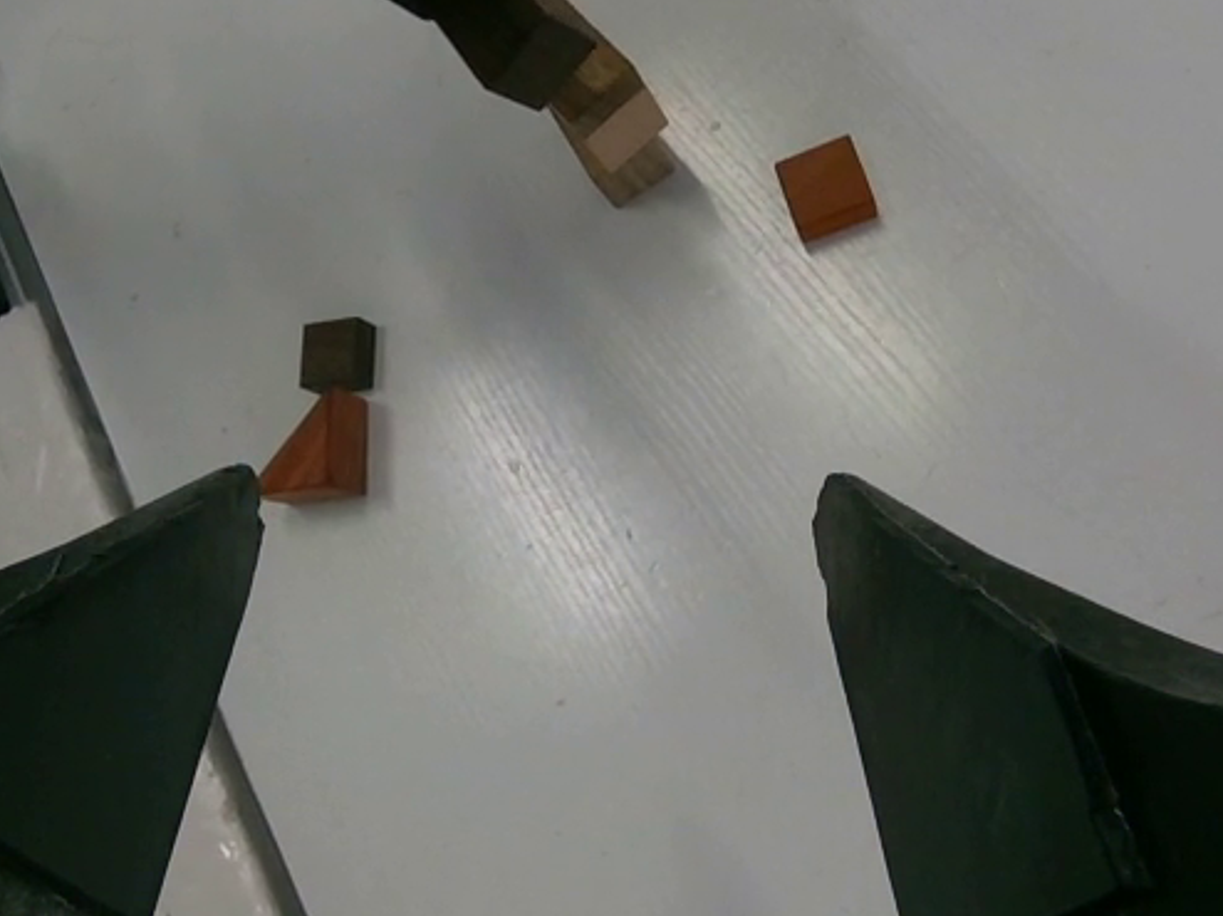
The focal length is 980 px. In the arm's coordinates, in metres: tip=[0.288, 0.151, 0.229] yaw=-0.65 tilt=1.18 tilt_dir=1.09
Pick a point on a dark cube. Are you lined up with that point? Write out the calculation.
Dark cube: pixel (340, 355)
Going straight down, the gripper lands at: (791, 581)
Gap right in the image ≈ -0.186 m
Gap up in the image ≈ 0.098 m
Image right, in the arm's axes = (cos(yaw), sin(yaw)) = (cos(-0.65), sin(-0.65)) = (0.796, -0.605)
Image up, in the arm's axes = (-sin(yaw), cos(yaw)) = (0.605, 0.796)
Move = gap right × image right + gap up × image up = -0.186 × (0.796, -0.605) + 0.098 × (0.605, 0.796) = (-0.089, 0.191) m
Target = tip + move = (0.288, 0.151) + (-0.089, 0.191) = (0.199, 0.342) m
Length of the move = √((-0.089)² + 0.191²) = 0.211 m
Lined up (within 0.02 m)? 0.211 ≥ 0.02, so no
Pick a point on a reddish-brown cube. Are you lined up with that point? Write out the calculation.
Reddish-brown cube: pixel (828, 186)
Going straight down, the gripper lands at: (791, 581)
Gap right in the image ≈ 0.024 m
Gap up in the image ≈ 0.142 m
Image right, in the arm's axes = (cos(yaw), sin(yaw)) = (cos(-0.65), sin(-0.65)) = (0.796, -0.605)
Image up, in the arm's axes = (-sin(yaw), cos(yaw)) = (0.605, 0.796)
Move = gap right × image right + gap up × image up = 0.024 × (0.796, -0.605) + 0.142 × (0.605, 0.796) = (0.105, 0.099) m
Target = tip + move = (0.288, 0.151) + (0.105, 0.099) = (0.393, 0.250) m
Length of the move = √(0.105² + 0.099²) = 0.144 m
Lined up (within 0.02 m)? 0.144 ≥ 0.02, so no
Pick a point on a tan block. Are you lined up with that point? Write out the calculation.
Tan block: pixel (615, 134)
Going straight down, the gripper lands at: (791, 581)
Gap right in the image ≈ -0.046 m
Gap up in the image ≈ 0.158 m
Image right, in the arm's axes = (cos(yaw), sin(yaw)) = (cos(-0.65), sin(-0.65)) = (0.796, -0.605)
Image up, in the arm's axes = (-sin(yaw), cos(yaw)) = (0.605, 0.796)
Move = gap right × image right + gap up × image up = -0.046 × (0.796, -0.605) + 0.158 × (0.605, 0.796) = (0.059, 0.154) m
Target = tip + move = (0.288, 0.151) + (0.059, 0.154) = (0.347, 0.305) m
Length of the move = √(0.059² + 0.154²) = 0.165 m
Lined up (within 0.02 m)? 0.165 ≥ 0.02, so no
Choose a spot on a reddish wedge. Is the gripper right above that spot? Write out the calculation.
Reddish wedge: pixel (323, 454)
Going straight down, the gripper lands at: (791, 581)
Gap right in the image ≈ -0.181 m
Gap up in the image ≈ 0.052 m
Image right, in the arm's axes = (cos(yaw), sin(yaw)) = (cos(-0.65), sin(-0.65)) = (0.796, -0.605)
Image up, in the arm's axes = (-sin(yaw), cos(yaw)) = (0.605, 0.796)
Move = gap right × image right + gap up × image up = -0.181 × (0.796, -0.605) + 0.052 × (0.605, 0.796) = (-0.113, 0.151) m
Target = tip + move = (0.288, 0.151) + (-0.113, 0.151) = (0.175, 0.302) m
Length of the move = √((-0.113)² + 0.151²) = 0.189 m
Lined up (within 0.02 m)? 0.189 ≥ 0.02, so no
